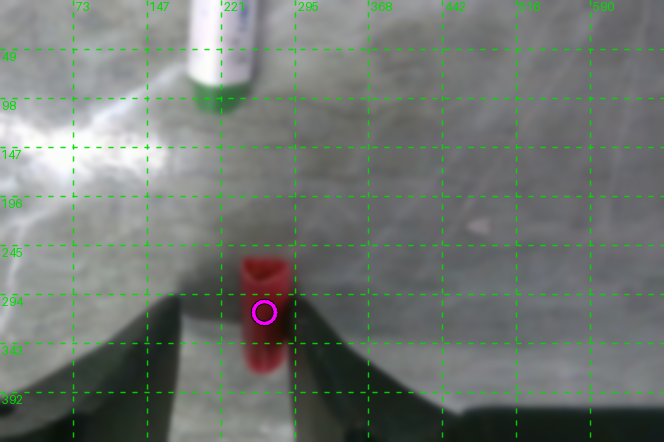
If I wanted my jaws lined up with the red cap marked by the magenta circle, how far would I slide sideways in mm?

9 millimetres right

